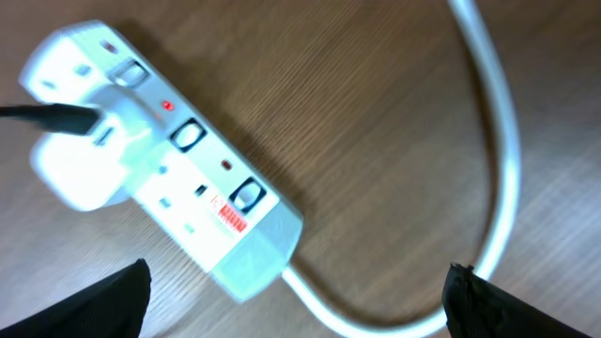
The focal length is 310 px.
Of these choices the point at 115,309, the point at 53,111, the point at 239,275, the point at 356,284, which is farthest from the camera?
the point at 356,284

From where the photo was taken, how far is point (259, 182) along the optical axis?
19.5 centimetres

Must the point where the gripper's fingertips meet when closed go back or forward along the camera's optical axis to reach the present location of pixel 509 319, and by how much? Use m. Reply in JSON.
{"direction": "back", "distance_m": 0.028}

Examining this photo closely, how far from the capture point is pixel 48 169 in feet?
0.551

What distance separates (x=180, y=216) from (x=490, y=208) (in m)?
0.204

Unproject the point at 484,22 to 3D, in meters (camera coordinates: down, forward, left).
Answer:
(-0.096, 0.198, -0.123)

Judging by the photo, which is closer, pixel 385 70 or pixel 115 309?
pixel 115 309

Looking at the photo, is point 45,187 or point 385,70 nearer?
point 385,70

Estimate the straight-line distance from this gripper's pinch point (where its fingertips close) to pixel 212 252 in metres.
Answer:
0.111

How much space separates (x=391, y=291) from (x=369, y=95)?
0.444ft

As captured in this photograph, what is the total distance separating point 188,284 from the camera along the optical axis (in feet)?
0.723

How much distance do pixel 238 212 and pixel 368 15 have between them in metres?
0.156

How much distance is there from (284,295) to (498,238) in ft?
0.493

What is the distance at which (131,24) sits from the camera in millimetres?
217

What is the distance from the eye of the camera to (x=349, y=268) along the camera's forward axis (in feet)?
0.691

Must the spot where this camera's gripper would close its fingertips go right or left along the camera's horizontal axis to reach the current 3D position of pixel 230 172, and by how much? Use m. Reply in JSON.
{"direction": "left", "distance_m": 0.042}

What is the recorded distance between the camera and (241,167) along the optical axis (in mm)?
195

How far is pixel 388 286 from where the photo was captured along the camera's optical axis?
209mm

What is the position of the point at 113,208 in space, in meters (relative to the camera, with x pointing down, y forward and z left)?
(0.030, 0.223, 0.136)

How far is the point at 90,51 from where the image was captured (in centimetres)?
19.3

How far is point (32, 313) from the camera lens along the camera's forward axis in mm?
231

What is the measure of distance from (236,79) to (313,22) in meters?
0.066

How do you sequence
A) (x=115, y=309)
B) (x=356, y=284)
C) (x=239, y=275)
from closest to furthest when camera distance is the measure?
(x=115, y=309)
(x=239, y=275)
(x=356, y=284)

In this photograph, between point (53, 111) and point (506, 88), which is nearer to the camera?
point (53, 111)

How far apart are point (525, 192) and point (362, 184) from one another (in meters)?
0.107

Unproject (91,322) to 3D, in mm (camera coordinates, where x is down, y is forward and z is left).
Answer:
(35, 69, 47)

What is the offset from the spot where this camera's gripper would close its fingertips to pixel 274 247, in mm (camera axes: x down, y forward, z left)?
(15, 95, 14)
